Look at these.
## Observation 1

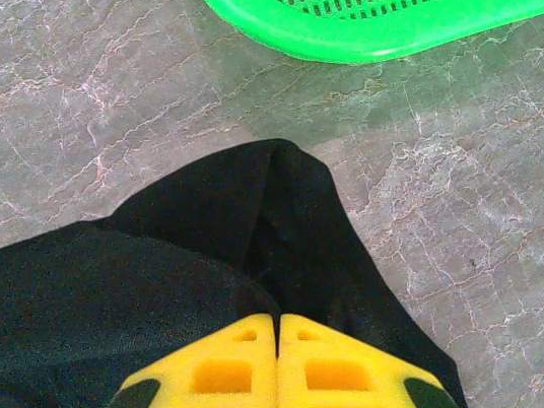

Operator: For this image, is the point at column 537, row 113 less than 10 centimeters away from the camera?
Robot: no
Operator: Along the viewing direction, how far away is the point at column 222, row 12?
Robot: The depth is 14.1 centimeters.
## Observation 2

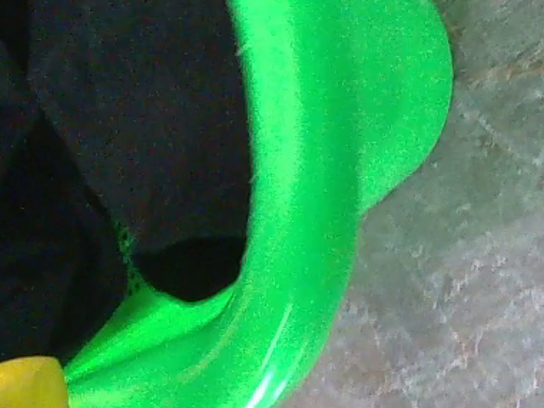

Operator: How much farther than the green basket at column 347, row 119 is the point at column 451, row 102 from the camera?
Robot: It's 8.9 centimeters deeper.
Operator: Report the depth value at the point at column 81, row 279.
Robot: About 30.0 centimeters.
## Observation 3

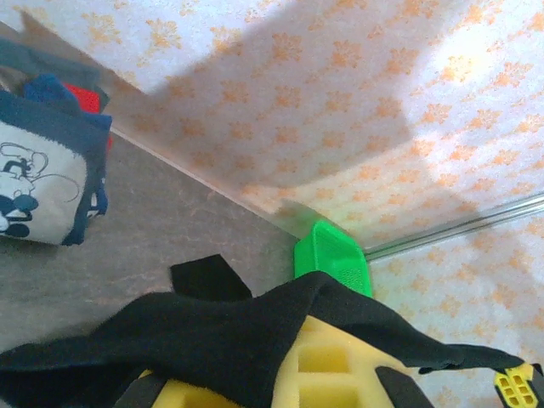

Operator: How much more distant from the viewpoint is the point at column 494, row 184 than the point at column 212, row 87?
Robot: Something like 19.6 centimeters.
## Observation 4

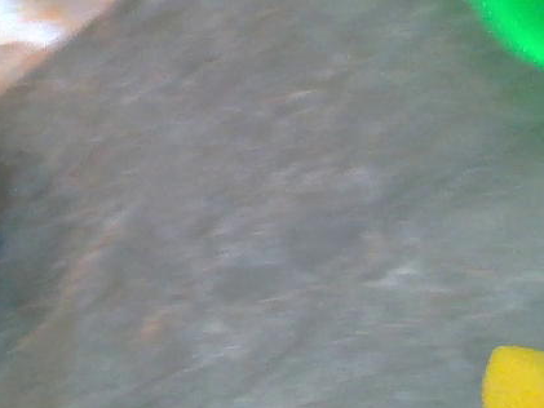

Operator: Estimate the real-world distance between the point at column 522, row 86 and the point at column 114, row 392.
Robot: The distance is about 37.2 centimeters.
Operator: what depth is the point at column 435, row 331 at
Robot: The camera is 30.1 centimeters from the point at column 435, row 331.
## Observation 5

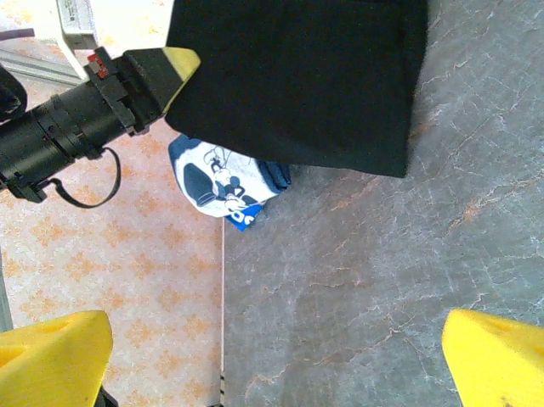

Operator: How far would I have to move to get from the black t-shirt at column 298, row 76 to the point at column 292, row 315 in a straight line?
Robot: Looks like 34.7 centimeters.
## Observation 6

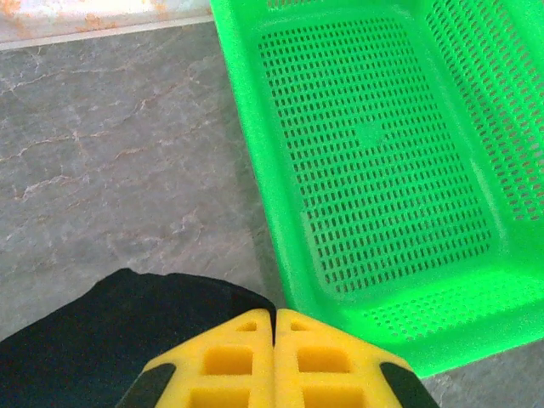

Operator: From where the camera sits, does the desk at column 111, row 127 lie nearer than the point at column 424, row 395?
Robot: no
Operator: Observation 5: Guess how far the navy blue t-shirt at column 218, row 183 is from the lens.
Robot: The depth is 54.8 centimeters.
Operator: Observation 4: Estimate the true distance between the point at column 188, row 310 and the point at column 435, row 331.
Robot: Around 18.3 centimeters.
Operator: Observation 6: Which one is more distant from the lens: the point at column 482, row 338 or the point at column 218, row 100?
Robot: the point at column 218, row 100
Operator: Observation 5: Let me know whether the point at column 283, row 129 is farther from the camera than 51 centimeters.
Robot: no
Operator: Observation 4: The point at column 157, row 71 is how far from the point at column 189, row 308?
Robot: I get 22.1 centimeters.
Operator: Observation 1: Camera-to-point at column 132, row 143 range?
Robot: The camera is 22.9 centimeters from the point at column 132, row 143.
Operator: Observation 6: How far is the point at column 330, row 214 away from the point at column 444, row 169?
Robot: Best guess: 12.7 centimeters.
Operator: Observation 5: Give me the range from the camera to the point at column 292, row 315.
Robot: About 50.7 centimeters.
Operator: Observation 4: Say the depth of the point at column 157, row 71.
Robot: That's 46.2 centimeters.
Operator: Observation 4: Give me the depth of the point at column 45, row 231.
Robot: Roughly 49.9 centimeters.
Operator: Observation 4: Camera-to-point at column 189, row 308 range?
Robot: 39.1 centimeters.
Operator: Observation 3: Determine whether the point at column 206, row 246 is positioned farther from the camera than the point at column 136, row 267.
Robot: yes
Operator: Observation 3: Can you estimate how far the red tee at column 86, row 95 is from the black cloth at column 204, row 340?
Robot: Approximately 56.7 centimeters.
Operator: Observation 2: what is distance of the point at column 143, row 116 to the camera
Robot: Looks like 20.3 centimeters.
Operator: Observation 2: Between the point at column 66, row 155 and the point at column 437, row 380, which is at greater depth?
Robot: The point at column 66, row 155.
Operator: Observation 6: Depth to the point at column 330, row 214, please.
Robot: It's 30.4 centimeters away.
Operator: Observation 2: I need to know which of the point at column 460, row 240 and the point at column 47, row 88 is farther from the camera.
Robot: It's the point at column 47, row 88.
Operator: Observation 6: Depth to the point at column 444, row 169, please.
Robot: 32.7 centimeters from the camera.
